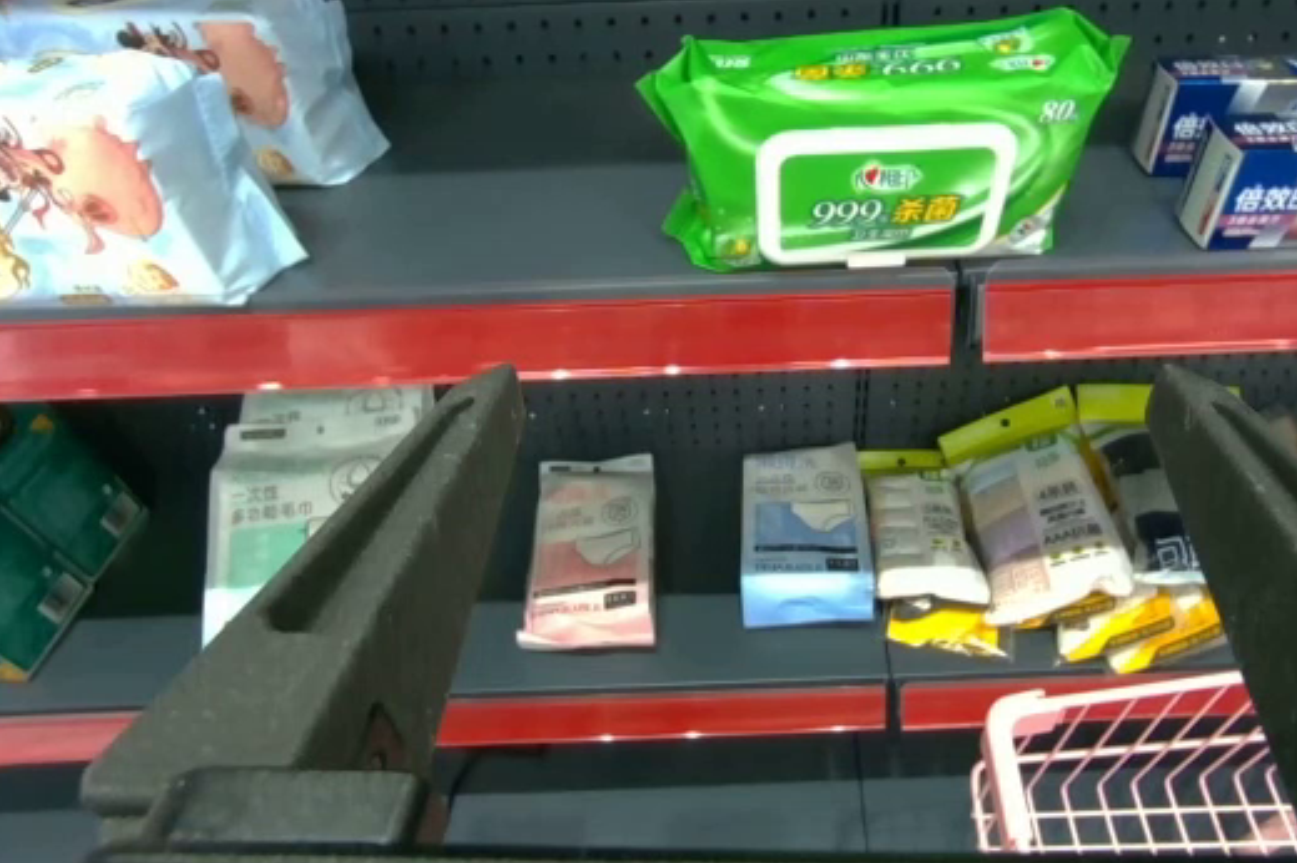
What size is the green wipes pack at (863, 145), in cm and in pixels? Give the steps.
True size ≈ 16.9 cm
Opposite edges: (690, 159), (1088, 129)
Size in the image = √((1088 − 690)² + (159 − 129)²) = 399 px
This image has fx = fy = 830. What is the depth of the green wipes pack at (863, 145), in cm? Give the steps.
Distance from the camera = focal length × true size ÷ size in the image = 830 × 16.9 ÷ 399 = 35.2 cm
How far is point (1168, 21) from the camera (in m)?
0.592
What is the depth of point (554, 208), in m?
0.461
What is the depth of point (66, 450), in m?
0.763
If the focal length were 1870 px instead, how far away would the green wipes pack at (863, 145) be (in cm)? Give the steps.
Distance from the camera = focal length × true size ÷ size in the image = 1870 × 16.9 ÷ 399 = 79.2 cm
